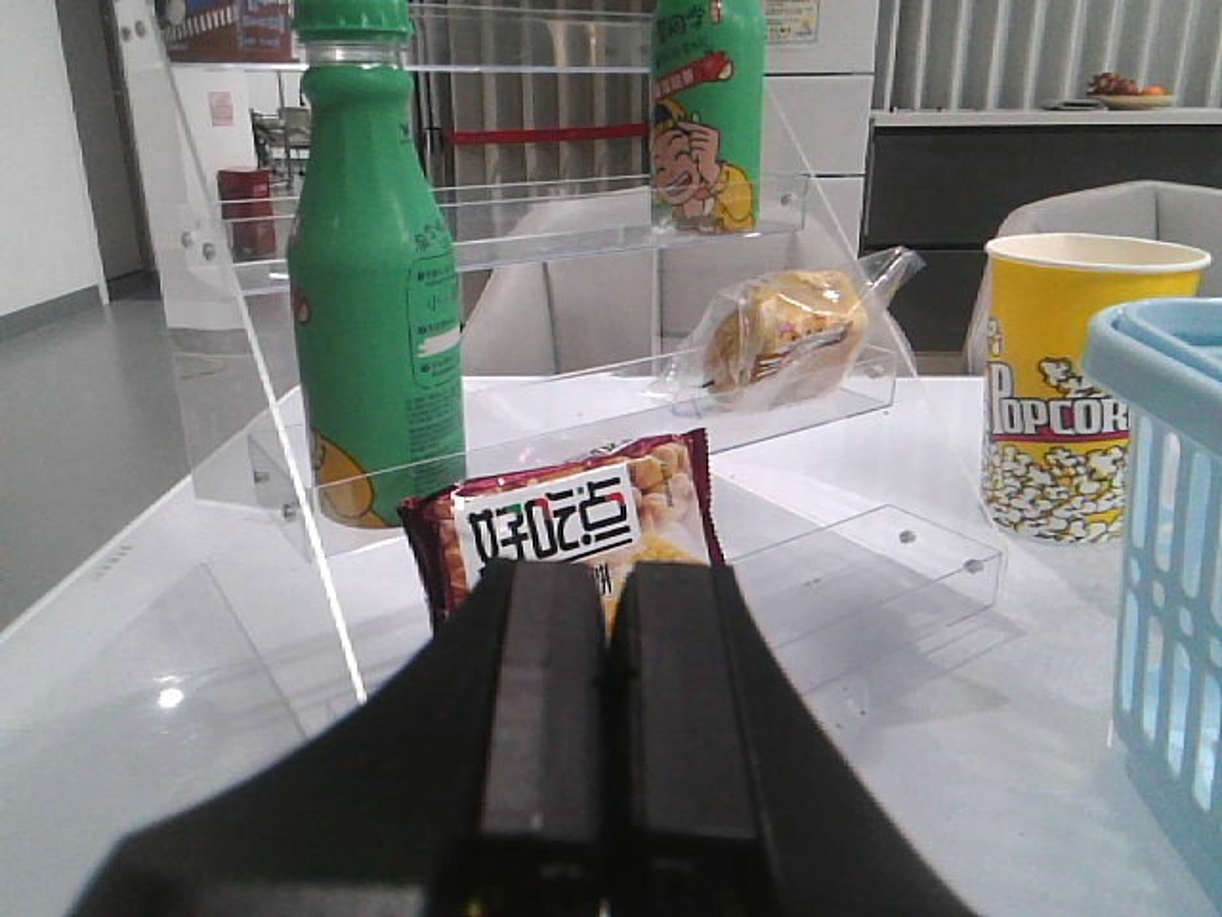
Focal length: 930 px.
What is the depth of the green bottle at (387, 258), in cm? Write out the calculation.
Physical span ≈ 6.2 cm
Endpoints: (289, 268), (453, 252)
Span in pixels = √((453 - 289)² + (268 - 252)²) = 165 px
Depth = focal length × physical span / span in pixels = 930 × 6.2 / 165 = 34.9 cm
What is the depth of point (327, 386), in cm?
37.1
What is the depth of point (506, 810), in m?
0.072
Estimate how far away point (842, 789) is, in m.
0.076
